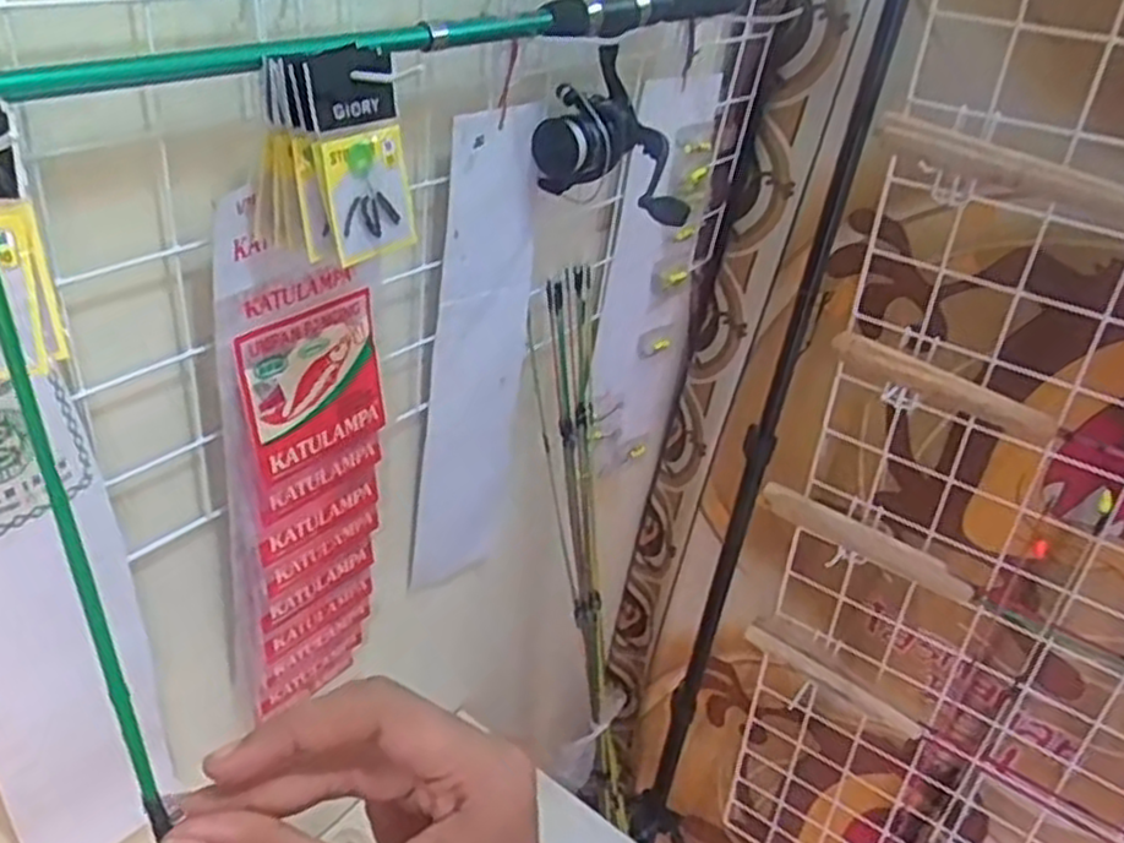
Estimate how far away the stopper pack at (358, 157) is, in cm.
43.6
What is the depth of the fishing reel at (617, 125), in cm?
62.7
